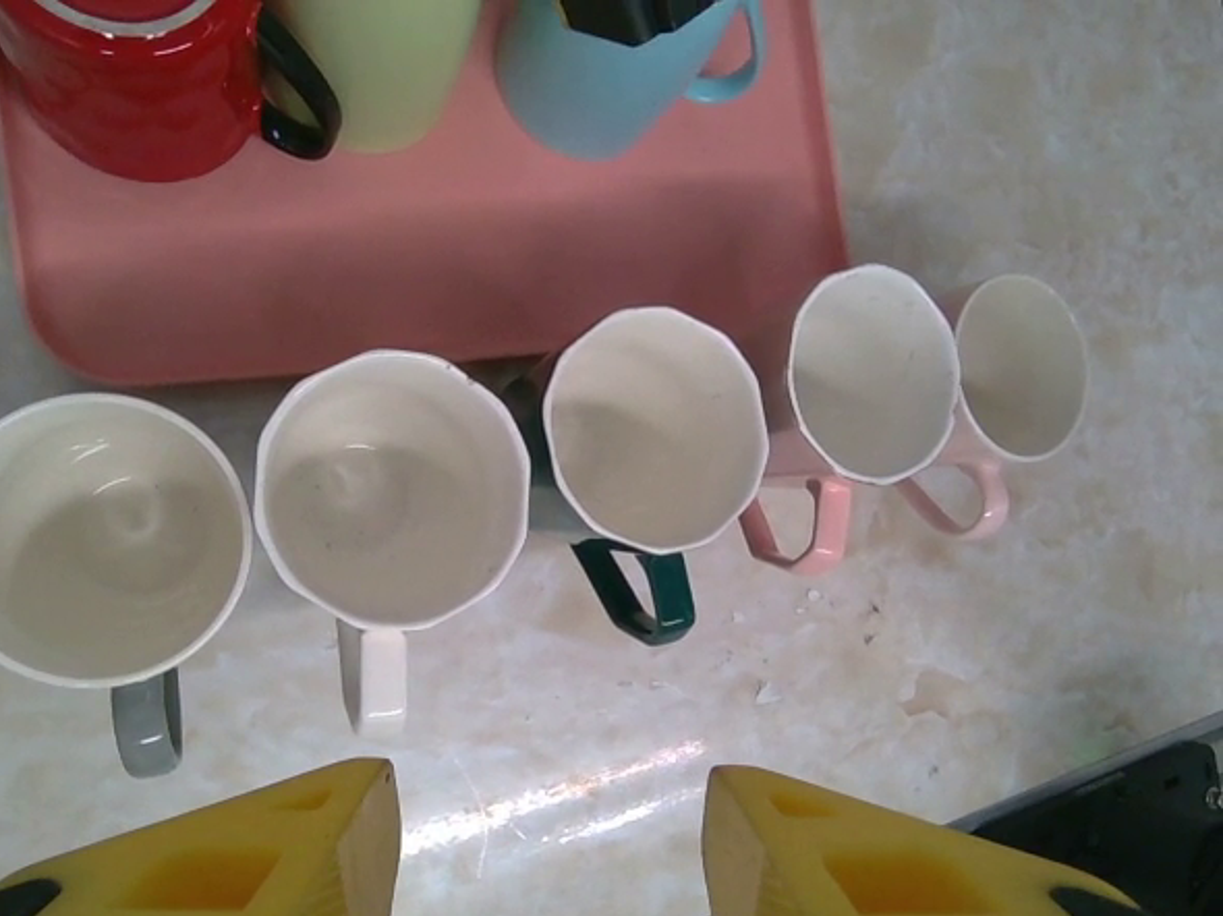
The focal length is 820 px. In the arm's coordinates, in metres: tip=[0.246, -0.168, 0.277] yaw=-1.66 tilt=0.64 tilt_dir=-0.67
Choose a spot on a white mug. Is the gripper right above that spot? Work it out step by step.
White mug: at (390, 465)
Going straight down, the gripper lands at: (336, 647)
Offset right in the image: about 0.031 m
Offset up in the image: about 0.069 m
Image right, in the arm's axes = (cos(yaw), sin(yaw)) = (cos(-1.66), sin(-1.66)) = (-0.089, -0.996)
Image up, in the arm's axes = (-sin(yaw), cos(yaw)) = (0.996, -0.089)
Move = offset right * image right + offset up * image up = 0.031 * (-0.089, -0.996) + 0.069 * (0.996, -0.089) = (0.066, -0.037) m
Target = tip + move = (0.246, -0.168) + (0.066, -0.037) = (0.312, -0.205) m
Distance to move = sqrt(0.066^2 + (-0.037)^2) = 0.076 m
Lined up (within 0.02 m)? 0.076 >= 0.02, so no
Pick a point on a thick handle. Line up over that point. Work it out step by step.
Thick handle: at (668, 622)
Going straight down, the gripper lands at: (336, 647)
Offset right in the image: about 0.113 m
Offset up in the image: about 0.007 m
Image right, in the arm's axes = (cos(yaw), sin(yaw)) = (cos(-1.66), sin(-1.66)) = (-0.089, -0.996)
Image up, in the arm's axes = (-sin(yaw), cos(yaw)) = (0.996, -0.089)
Move = offset right * image right + offset up * image up = 0.113 * (-0.089, -0.996) + 0.007 * (0.996, -0.089) = (-0.003, -0.113) m
Target = tip + move = (0.246, -0.168) + (-0.003, -0.113) = (0.243, -0.281) m
Distance to move = sqrt((-0.003)^2 + (-0.113)^2) = 0.113 m
Lined up to begin with (within 0.02 m)? 0.113 >= 0.02, so no
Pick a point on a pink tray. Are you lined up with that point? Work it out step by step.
Pink tray: at (473, 243)
Going straight down, the gripper lands at: (336, 647)
Offset right in the image: about 0.066 m
Offset up in the image: about 0.172 m
Image right, in the arm's axes = (cos(yaw), sin(yaw)) = (cos(-1.66), sin(-1.66)) = (-0.089, -0.996)
Image up, in the arm's axes = (-sin(yaw), cos(yaw)) = (0.996, -0.089)
Move = offset right * image right + offset up * image up = 0.066 * (-0.089, -0.996) + 0.172 * (0.996, -0.089) = (0.165, -0.081) m
Target = tip + move = (0.246, -0.168) + (0.165, -0.081) = (0.411, -0.249) m
Distance to move = sqrt(0.165^2 + (-0.081)^2) = 0.184 m
Lined up (within 0.02 m)? 0.184 >= 0.02, so no
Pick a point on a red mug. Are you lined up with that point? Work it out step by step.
Red mug: at (141, 88)
Going straight down, the gripper lands at: (336, 647)
Offset right in the image: about -0.065 m
Offset up in the image: about 0.180 m
Image right, in the arm's axes = (cos(yaw), sin(yaw)) = (cos(-1.66), sin(-1.66)) = (-0.089, -0.996)
Image up, in the arm's axes = (-sin(yaw), cos(yaw)) = (0.996, -0.089)
Move = offset right * image right + offset up * image up = -0.065 * (-0.089, -0.996) + 0.180 * (0.996, -0.089) = (0.185, 0.049) m
Target = tip + move = (0.246, -0.168) + (0.185, 0.049) = (0.431, -0.119) m
Distance to move = sqrt(0.185^2 + 0.049^2) = 0.191 m
Lined up (within 0.02 m)? 0.191 >= 0.02, so no
